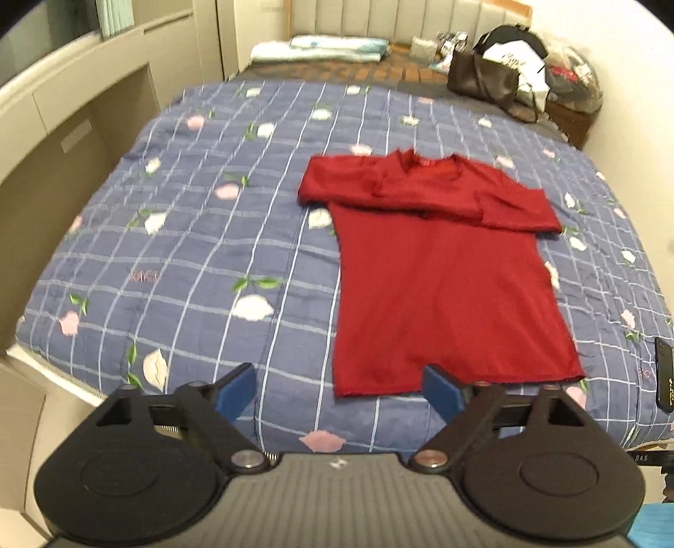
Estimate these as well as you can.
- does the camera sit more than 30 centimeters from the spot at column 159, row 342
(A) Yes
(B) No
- A
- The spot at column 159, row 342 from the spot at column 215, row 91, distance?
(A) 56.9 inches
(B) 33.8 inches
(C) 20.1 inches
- B
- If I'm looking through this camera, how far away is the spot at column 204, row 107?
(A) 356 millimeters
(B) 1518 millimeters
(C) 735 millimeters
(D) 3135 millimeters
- C
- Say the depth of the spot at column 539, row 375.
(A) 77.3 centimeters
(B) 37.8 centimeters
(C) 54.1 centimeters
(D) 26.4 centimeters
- B
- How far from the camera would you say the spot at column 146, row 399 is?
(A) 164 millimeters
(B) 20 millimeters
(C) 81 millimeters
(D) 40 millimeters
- C
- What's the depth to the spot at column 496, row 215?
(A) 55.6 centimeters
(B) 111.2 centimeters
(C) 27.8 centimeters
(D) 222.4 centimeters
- A
